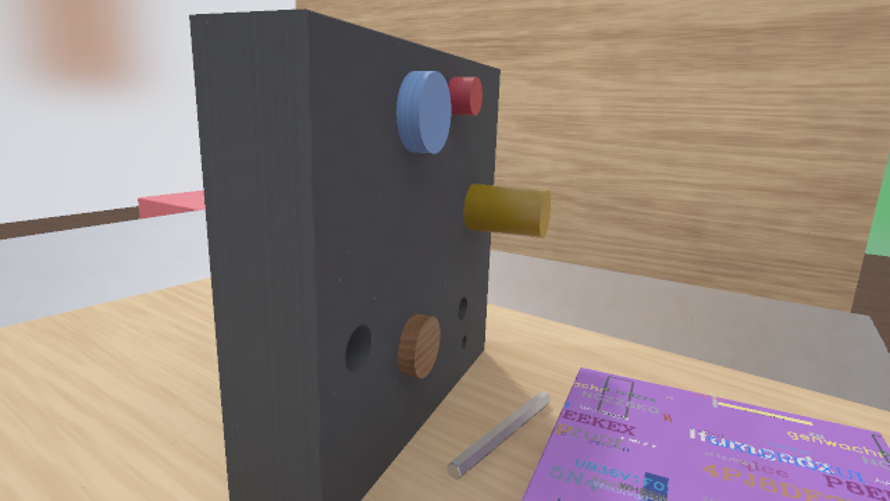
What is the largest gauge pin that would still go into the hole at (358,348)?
About 0.019 m.
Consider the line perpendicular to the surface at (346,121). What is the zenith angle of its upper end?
About 90°.
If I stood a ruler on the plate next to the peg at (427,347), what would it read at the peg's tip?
About 0.008 m.
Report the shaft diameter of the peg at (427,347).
About 0.029 m.
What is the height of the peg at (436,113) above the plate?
About 0.010 m.
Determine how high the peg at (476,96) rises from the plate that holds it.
About 0.011 m.
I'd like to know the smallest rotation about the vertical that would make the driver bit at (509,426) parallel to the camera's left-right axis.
About 51°.
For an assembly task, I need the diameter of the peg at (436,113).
About 0.033 m.
